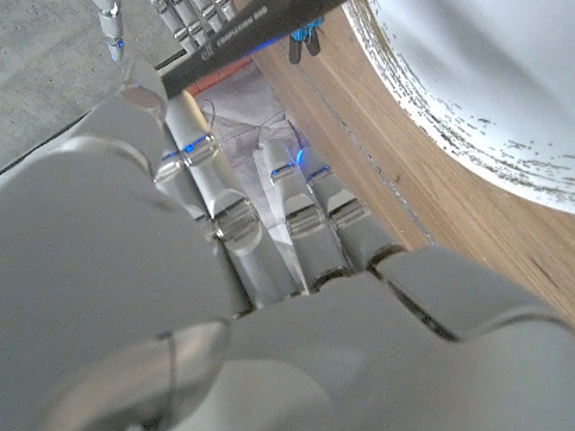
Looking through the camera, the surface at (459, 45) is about 16.4 cm away.
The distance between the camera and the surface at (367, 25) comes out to 22.3 cm.
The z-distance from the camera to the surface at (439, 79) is 19.1 cm.
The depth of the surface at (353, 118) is 38.0 cm.
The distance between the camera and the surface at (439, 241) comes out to 33.7 cm.
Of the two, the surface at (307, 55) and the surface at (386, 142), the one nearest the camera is the surface at (386, 142).
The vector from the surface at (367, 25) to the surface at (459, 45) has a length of 7.9 cm.
